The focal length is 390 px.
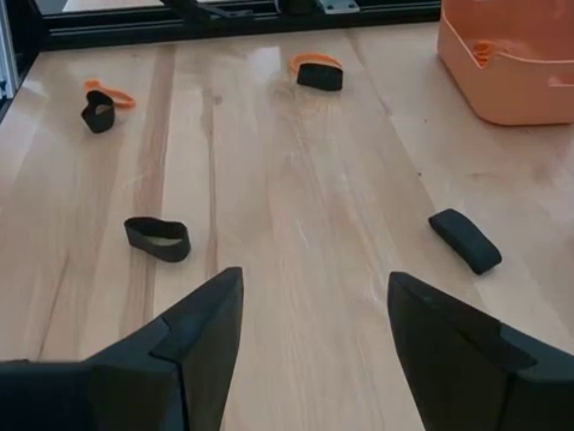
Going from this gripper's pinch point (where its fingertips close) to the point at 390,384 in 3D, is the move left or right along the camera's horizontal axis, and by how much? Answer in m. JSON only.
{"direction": "right", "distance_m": 0.055}

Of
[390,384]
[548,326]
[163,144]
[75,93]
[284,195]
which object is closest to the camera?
[390,384]

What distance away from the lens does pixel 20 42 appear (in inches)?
19.58

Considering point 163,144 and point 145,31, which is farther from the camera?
point 145,31

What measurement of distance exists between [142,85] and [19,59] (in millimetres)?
181

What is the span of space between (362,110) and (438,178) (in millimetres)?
120

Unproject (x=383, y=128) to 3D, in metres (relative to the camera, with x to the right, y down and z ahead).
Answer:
(0.100, -0.090, 0.406)

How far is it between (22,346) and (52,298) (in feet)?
0.119

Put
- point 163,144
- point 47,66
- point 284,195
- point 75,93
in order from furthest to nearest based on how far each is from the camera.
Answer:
point 47,66 → point 75,93 → point 163,144 → point 284,195

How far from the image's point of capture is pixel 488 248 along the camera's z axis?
28.8cm

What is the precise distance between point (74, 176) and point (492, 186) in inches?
15.14

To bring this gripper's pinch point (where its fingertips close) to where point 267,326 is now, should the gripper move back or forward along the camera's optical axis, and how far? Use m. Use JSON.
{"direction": "forward", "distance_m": 0.157}

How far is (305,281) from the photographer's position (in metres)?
0.288

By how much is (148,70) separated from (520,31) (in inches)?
18.84

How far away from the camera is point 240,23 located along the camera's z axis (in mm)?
532

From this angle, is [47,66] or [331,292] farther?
[47,66]

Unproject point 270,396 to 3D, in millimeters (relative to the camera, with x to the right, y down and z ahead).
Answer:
(-10, 111, 237)

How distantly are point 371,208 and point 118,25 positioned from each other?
1.445ft

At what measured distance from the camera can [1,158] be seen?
0.379 meters

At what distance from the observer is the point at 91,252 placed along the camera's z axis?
0.306 metres

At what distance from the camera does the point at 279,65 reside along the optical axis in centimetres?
49.0

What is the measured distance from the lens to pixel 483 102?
395 mm

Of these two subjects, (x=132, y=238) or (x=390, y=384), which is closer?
(x=390, y=384)

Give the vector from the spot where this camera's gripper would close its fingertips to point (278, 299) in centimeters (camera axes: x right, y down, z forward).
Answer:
(-1.6, 4.1, 17.0)

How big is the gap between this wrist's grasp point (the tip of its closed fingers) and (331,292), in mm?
179

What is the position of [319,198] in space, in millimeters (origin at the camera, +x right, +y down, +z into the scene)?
(29, -15, 342)

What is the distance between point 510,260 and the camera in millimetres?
300
